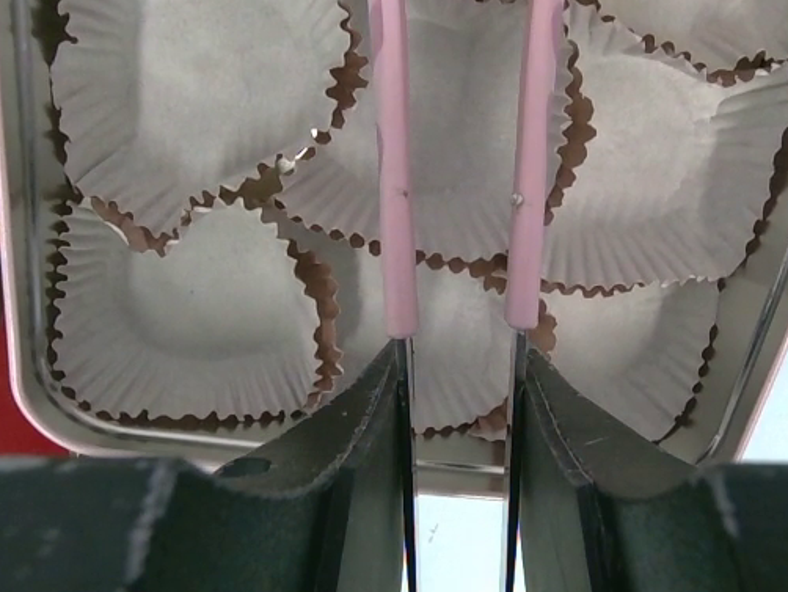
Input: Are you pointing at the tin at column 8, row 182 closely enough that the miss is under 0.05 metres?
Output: Nope.
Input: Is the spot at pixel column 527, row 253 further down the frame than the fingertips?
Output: Nope.
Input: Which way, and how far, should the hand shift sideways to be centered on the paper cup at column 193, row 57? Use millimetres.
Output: 72 millimetres left, approximately.
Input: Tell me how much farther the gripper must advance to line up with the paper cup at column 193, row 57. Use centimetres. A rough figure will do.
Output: Roughly 7 centimetres ahead of the tips.
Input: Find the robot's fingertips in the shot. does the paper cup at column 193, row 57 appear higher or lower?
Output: The paper cup at column 193, row 57 is higher in the shot.
